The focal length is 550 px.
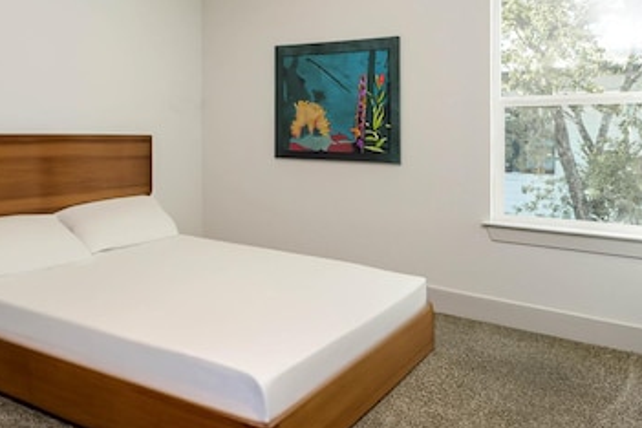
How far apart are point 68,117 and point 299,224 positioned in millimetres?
1812

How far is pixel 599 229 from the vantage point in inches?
132

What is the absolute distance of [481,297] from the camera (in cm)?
362

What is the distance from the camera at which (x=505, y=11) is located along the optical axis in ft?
11.2

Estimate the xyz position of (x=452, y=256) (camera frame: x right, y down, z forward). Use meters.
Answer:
(0.78, 0.25, 3.69)

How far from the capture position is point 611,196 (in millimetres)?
3330

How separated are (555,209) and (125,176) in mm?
2720

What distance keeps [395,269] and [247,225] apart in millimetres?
1220

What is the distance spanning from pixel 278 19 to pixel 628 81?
2.22 metres

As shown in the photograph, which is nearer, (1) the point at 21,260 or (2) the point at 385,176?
(1) the point at 21,260

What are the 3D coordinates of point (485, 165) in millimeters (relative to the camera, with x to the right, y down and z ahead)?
(950, -307, 3513)

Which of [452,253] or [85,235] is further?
[452,253]

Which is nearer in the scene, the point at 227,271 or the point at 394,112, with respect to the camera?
the point at 227,271

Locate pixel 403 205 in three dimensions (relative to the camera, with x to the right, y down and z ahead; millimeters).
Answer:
(509, -70, 3781)

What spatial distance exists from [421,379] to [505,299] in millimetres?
1048

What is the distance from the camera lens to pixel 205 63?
4441mm

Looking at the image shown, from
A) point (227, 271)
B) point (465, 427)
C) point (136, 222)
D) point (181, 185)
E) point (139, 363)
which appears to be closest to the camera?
point (139, 363)

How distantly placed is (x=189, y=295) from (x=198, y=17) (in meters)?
2.84

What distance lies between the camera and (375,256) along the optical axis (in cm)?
393

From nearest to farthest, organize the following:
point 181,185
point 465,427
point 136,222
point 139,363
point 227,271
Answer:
point 139,363 < point 465,427 < point 227,271 < point 136,222 < point 181,185

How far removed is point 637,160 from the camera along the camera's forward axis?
3.24 meters

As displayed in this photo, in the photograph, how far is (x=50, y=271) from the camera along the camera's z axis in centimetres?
264

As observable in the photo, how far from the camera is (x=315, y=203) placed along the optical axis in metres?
4.09
